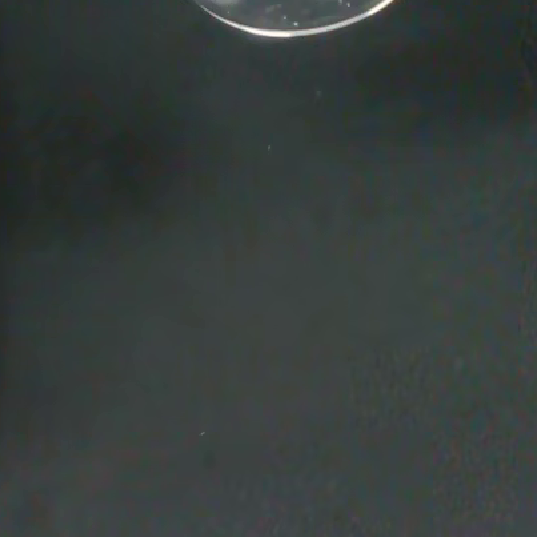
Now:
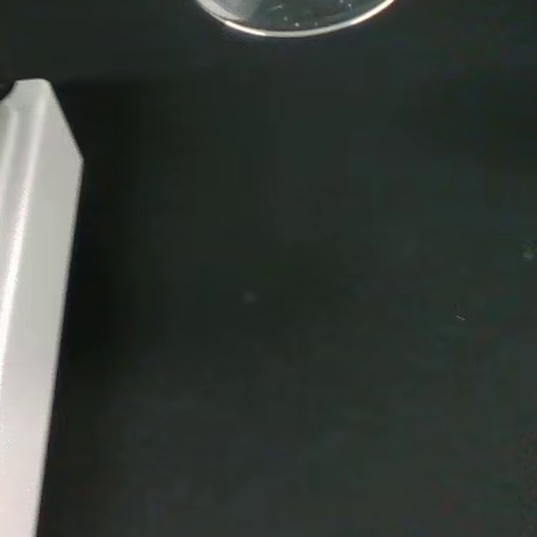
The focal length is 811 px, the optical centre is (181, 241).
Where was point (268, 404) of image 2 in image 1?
[118, 243]
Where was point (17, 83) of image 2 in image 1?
out of view
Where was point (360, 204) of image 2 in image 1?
[180, 80]
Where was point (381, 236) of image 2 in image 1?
[200, 101]
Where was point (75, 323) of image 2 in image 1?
out of view
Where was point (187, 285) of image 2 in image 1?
[40, 165]
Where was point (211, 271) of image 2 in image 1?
[59, 151]
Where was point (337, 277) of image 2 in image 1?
[166, 139]
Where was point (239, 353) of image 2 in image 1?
[90, 210]
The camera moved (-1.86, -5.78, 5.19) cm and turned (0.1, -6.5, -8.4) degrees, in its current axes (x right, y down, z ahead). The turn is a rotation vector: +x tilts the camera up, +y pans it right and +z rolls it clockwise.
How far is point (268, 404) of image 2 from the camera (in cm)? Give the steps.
In image 1: (118, 243)
Lens distortion: small
Corrected for the turn = (118, 243) rotated by (-0.1, 6.5, 8.4) degrees = (210, 242)
Parallax in y = 242 − 404 = -162 px
Pixels from centre = 242 − 241 = 1 px
Depth = (focal length × move down − pixels from centre × move ahead) ÷ parallax = (811 × (-5.78) − 1 × 5.19) ÷ (-162) = (-4687.58 − 5.19) ÷ (-162) = -4692.77 ÷ (-162) = 29.0 cm
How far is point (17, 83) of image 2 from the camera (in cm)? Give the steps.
In image 1: out of view, so can't triangulate
Estimated depth ≈ 32.3 cm
